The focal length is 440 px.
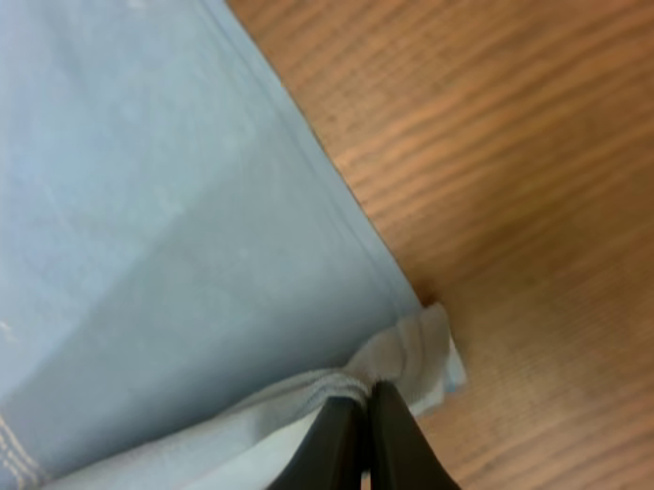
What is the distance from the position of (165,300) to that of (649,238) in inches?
9.34

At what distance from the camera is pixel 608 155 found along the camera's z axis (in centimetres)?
18.5

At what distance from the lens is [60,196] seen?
0.796 ft

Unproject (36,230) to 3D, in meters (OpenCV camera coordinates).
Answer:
(-0.155, -0.008, 0.249)

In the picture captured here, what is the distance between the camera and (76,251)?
0.246 m

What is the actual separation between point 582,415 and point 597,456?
0.023m

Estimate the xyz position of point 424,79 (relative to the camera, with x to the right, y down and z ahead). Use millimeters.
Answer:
(44, -75, 197)

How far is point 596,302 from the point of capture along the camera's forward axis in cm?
19.5

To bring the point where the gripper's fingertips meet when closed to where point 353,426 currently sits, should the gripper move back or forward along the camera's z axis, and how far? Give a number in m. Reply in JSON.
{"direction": "back", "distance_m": 0.019}

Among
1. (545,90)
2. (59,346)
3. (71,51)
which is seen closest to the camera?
(545,90)

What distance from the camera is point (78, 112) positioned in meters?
0.233

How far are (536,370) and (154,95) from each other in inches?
9.03

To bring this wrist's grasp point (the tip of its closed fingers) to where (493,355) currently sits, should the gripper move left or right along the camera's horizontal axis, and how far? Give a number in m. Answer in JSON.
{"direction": "right", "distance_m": 0.073}

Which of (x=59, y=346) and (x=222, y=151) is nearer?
(x=222, y=151)

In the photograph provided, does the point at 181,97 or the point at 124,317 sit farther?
the point at 124,317

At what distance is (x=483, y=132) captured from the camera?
7.66 inches

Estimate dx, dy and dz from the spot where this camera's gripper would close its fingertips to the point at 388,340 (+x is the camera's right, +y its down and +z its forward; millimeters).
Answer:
(23, 13, 120)

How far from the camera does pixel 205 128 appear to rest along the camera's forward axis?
0.221 m

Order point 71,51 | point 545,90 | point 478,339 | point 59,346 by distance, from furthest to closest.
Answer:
point 59,346 → point 71,51 → point 478,339 → point 545,90

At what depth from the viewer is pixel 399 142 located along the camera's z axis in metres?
0.203

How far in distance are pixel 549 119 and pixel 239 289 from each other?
0.169 metres

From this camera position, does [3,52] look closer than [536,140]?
No

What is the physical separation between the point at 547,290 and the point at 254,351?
148 millimetres

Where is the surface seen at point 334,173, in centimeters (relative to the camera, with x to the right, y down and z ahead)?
(0.4, -3.4, 21.1)

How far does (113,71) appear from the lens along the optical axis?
22.6 centimetres

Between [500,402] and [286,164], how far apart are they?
6.16 inches

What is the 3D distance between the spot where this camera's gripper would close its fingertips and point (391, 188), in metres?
0.130
